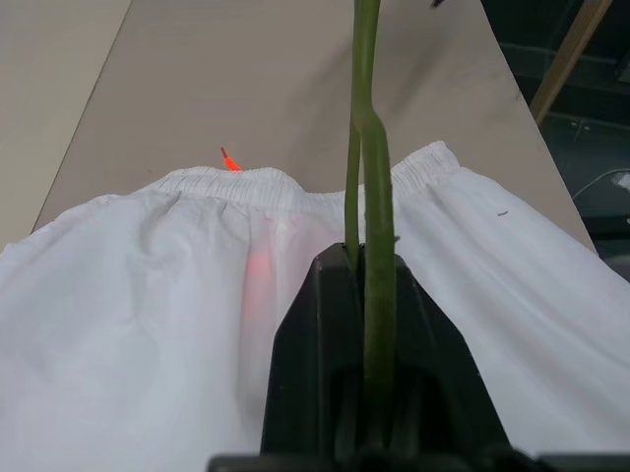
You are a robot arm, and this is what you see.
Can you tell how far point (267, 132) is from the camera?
31.6cm

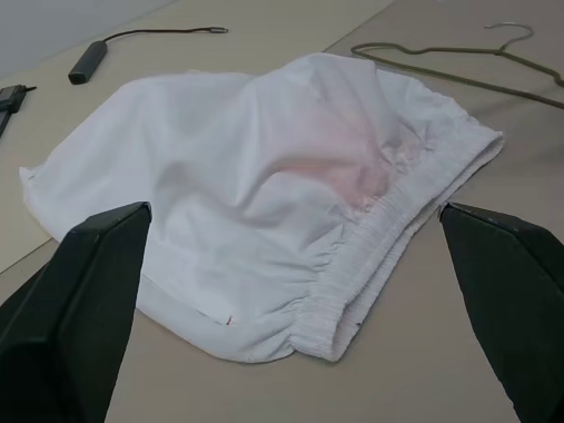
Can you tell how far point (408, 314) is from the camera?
25.6cm

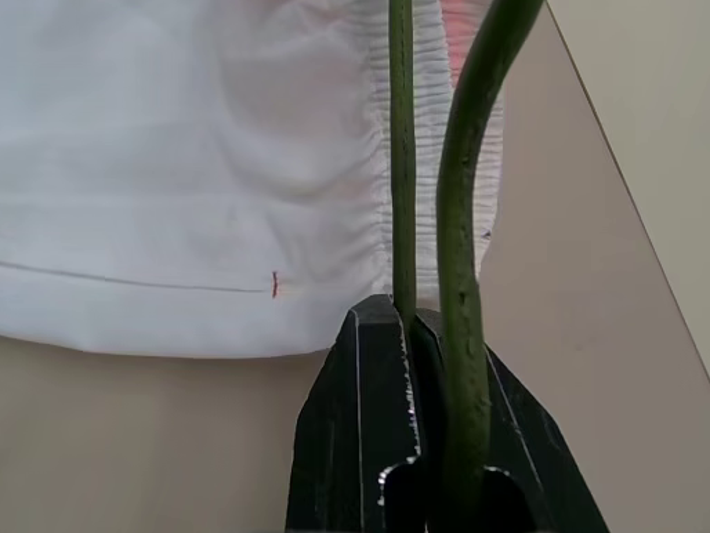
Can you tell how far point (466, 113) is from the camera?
5.8cm

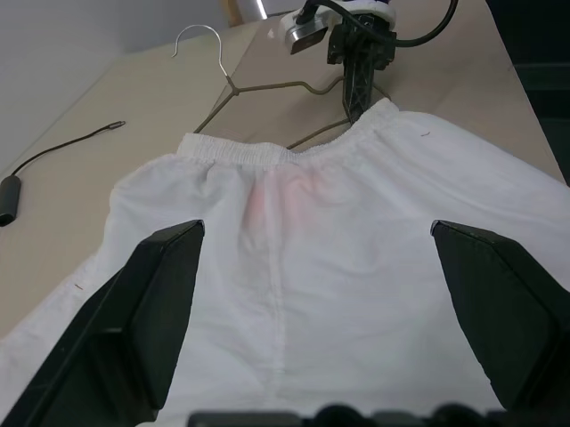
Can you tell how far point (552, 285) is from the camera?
6.6cm

